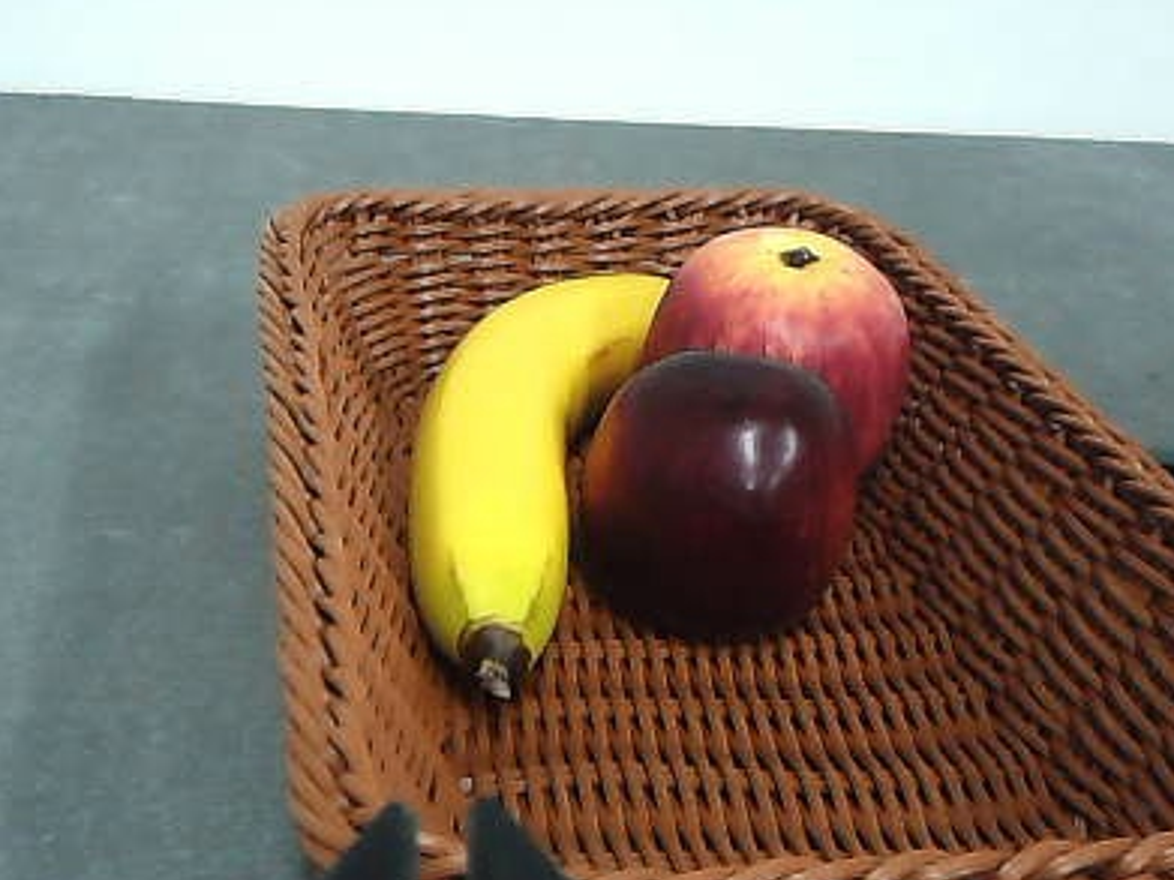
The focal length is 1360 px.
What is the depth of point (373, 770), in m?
0.21
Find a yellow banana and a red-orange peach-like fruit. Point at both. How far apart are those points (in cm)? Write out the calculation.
Yellow banana: at (499, 470), depth ~ 31.4 cm
Red-orange peach-like fruit: at (797, 310), depth ~ 33.9 cm
Gap in the image plane ~ 8.5 cm
Depth gap = 33.9 - 31.4 = 2.5 cm
Straight-line distance = sqrt(gap in the image plane**2 + depth gap**2) = sqrt(8.5**2 + 2.5**2) = 8.9 cm
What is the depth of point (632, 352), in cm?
38.4
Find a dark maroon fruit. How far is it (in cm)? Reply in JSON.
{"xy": [716, 488], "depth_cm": 29.6}
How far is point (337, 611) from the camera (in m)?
0.24
